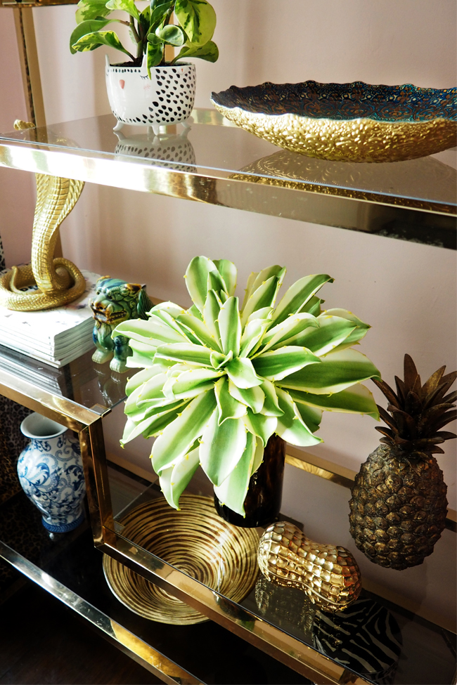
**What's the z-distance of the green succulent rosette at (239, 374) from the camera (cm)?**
The green succulent rosette at (239, 374) sits about 92 cm away.

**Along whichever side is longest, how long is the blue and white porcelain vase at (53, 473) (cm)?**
Best guess, 22 cm.

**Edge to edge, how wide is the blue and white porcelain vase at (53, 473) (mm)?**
That'd be about 116 mm.

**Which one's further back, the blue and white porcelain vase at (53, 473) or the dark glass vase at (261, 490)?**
The blue and white porcelain vase, I'd say.

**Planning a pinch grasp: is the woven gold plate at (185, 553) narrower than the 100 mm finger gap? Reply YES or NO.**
NO

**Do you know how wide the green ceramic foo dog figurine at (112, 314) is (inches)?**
I'd say 3 in.

